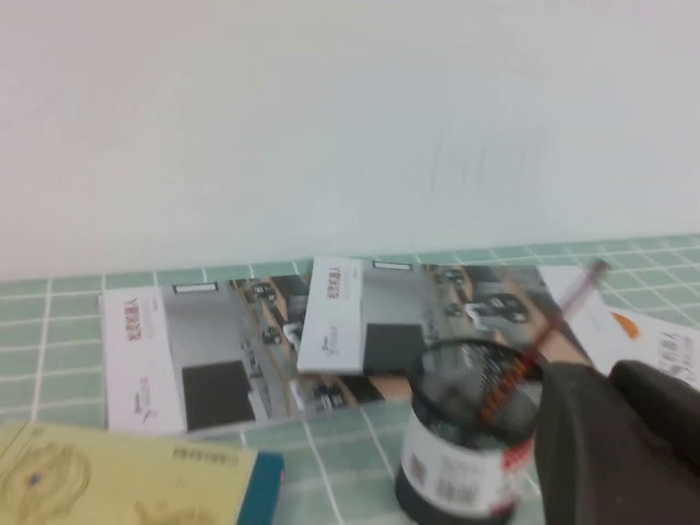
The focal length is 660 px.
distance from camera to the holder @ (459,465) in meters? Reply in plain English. From where the picture was taken, the holder @ (459,465) is about 0.406 m away.
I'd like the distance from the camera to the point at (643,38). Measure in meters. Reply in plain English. In this image, the depth of the point at (643,38) is roughly 0.682 m.
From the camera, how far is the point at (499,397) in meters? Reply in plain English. The depth of the point at (499,397) is 0.408 m.
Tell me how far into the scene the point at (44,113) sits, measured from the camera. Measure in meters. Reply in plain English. The depth at the point at (44,113) is 0.574 m.
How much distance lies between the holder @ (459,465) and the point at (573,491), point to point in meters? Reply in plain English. In the real scene, the holder @ (459,465) and the point at (573,491) are separated by 0.331 m, point to point.
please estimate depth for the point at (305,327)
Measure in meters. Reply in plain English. The point at (305,327) lies at roughly 0.614 m from the camera.
